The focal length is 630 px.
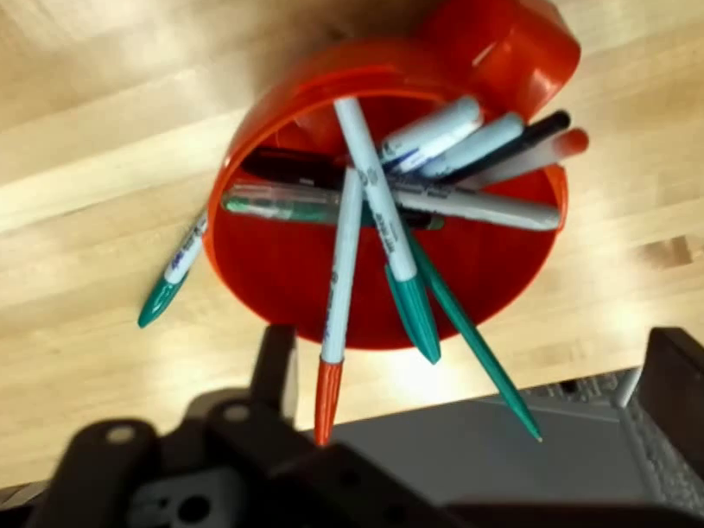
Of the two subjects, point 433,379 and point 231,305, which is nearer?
point 231,305

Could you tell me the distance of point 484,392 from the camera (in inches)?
18.42

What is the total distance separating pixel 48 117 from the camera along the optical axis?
0.301 m

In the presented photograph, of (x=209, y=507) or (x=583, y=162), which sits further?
(x=583, y=162)

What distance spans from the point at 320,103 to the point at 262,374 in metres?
0.112

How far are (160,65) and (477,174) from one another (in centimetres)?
14.9

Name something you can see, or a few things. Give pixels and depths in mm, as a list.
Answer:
- marker [339, 288]: 263 mm

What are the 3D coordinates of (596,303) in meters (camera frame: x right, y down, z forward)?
(0.157, 0.026, 0.406)

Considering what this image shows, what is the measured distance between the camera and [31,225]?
0.349 m

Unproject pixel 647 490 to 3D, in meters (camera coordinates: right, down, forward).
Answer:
(0.760, 0.583, 1.612)

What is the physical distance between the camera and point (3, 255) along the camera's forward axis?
36.4cm

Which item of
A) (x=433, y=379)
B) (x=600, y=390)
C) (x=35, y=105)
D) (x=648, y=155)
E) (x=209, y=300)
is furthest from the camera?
(x=600, y=390)

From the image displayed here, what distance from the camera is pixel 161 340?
0.422 metres

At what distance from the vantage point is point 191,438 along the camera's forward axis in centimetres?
11.3

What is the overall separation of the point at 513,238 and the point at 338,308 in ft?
0.271

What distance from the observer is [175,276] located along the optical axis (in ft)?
1.201

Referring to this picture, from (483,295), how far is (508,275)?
0.017 m

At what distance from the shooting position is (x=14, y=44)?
0.275m
